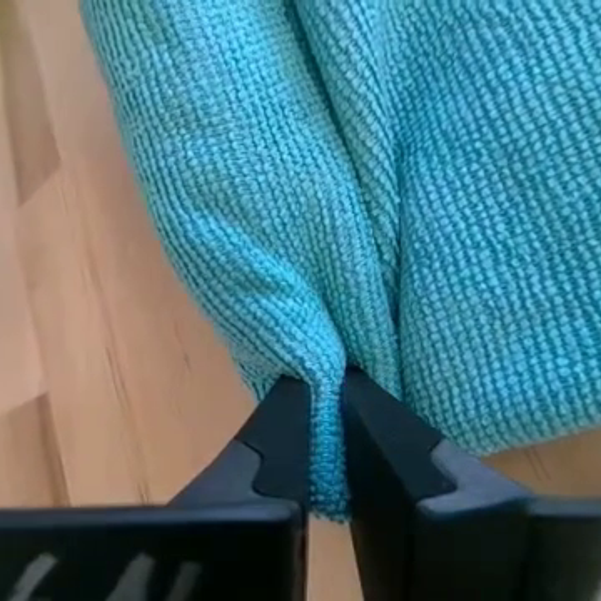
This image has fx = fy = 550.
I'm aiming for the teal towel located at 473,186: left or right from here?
Right.
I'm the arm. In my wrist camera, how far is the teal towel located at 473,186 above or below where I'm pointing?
Estimate: 0.041 m up.
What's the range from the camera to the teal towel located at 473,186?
0.097 m, roughly.
